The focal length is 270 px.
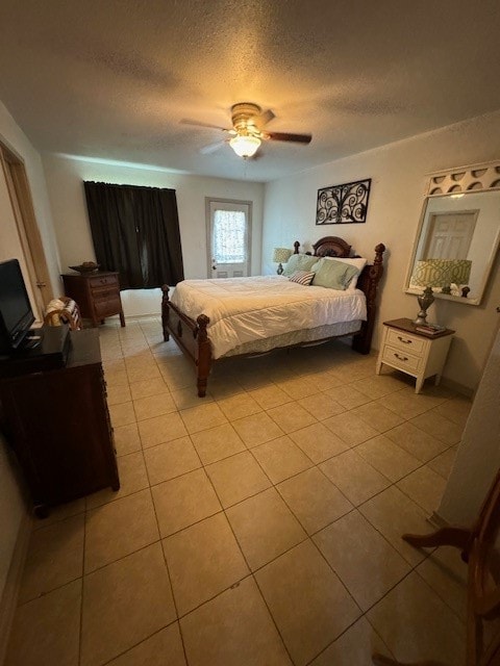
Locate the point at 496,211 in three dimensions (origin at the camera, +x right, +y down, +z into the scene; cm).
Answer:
(206, -101, 224)

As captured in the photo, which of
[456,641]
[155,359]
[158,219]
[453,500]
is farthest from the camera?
[158,219]

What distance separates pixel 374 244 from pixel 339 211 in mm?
735

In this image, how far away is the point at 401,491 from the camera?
1618 millimetres

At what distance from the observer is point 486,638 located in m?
0.78

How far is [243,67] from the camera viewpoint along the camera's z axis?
5.36 feet

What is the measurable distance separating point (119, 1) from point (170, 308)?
8.43 ft

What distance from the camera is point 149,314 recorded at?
4816 mm

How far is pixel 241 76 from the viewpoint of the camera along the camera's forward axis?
1731mm

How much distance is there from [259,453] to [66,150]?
413 cm

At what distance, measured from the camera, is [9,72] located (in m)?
1.70

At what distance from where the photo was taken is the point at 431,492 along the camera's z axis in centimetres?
161

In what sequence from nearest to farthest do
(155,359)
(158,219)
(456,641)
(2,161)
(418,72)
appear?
(456,641) → (418,72) → (2,161) → (155,359) → (158,219)

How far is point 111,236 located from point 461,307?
4590 millimetres

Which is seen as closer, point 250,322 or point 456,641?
point 456,641

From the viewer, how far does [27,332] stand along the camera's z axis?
1.37m

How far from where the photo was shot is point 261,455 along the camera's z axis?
186 centimetres

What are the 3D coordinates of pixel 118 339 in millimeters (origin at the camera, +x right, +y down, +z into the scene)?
(-1855, 95, 3775)

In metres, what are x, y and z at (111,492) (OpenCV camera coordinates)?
(-0.81, 0.93, 1.57)

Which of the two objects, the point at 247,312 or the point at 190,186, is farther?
the point at 190,186

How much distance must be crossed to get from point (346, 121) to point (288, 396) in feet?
8.30

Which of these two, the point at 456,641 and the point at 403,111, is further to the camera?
the point at 403,111

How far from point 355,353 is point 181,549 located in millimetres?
2909
